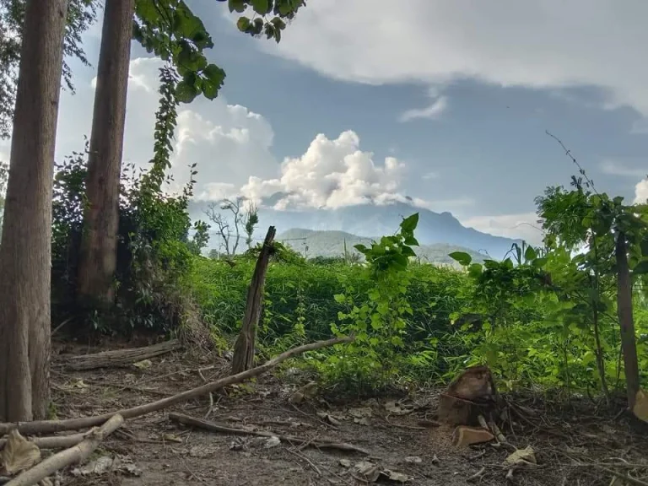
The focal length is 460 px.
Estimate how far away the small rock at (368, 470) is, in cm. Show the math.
Endpoints: (352, 472), (380, 472)
Physical span ≈ 10.8 cm
Span in the image = 380 − 352 = 28 px
Depth = focal length × physical span / span in the image = 460 × 10.8 / 28 = 177.4 cm
